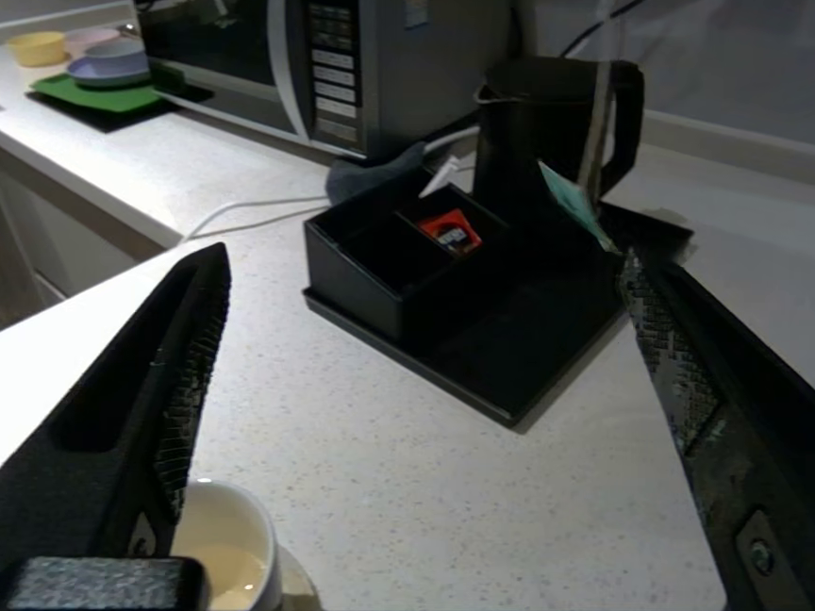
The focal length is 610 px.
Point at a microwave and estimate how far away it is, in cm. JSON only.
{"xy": [332, 45], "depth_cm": 70.1}
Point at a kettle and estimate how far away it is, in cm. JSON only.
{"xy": [538, 92], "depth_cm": 52.4}
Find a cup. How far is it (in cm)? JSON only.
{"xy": [227, 531], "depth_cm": 30.7}
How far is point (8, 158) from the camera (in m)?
1.072
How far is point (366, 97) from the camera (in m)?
0.716
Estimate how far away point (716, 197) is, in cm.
73.3
